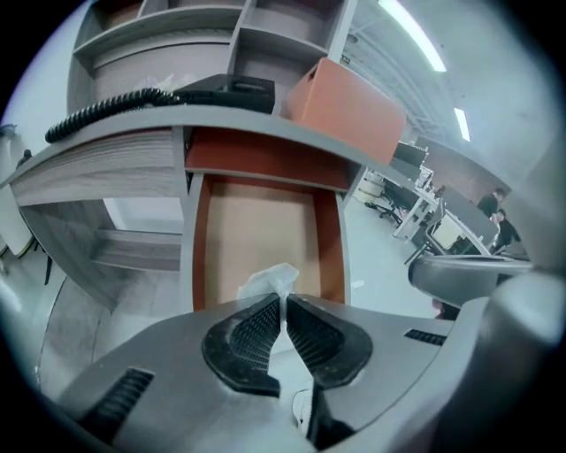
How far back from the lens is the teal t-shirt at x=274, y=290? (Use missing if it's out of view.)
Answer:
missing
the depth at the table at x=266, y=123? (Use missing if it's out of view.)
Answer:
~2.8 in.
